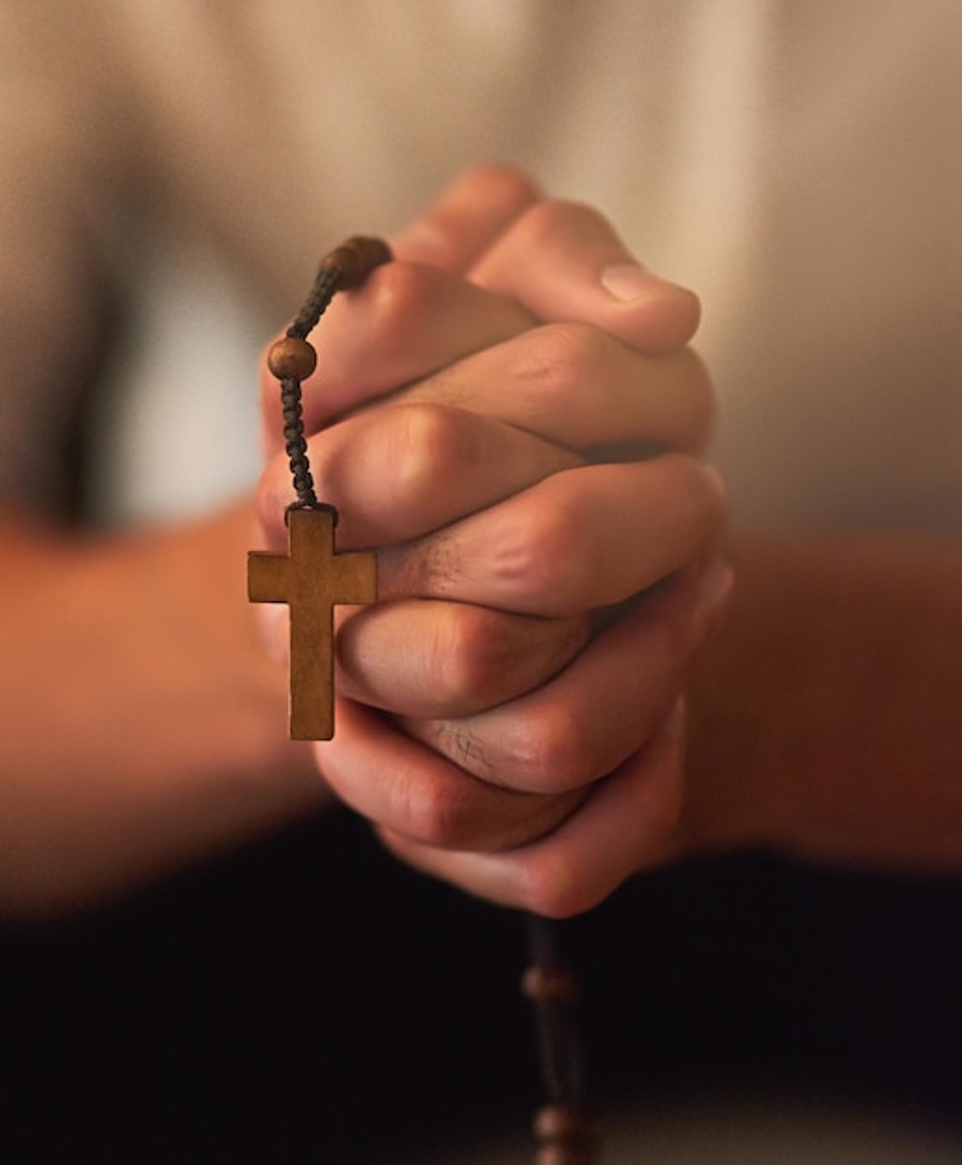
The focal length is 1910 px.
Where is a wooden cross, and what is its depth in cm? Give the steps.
Pixel: (311, 609)
Endpoints: (311, 510), (311, 739)
Size in pixels = 739 − 510 = 229 px
Physical size ≈ 3.9 cm
Distance from the camera = focal length × physical size ÷ size in pixels = 1910 × 3.9 ÷ 229 = 32.5 cm
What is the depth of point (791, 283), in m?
0.40
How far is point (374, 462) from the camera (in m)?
0.33
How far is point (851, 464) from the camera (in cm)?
42.6
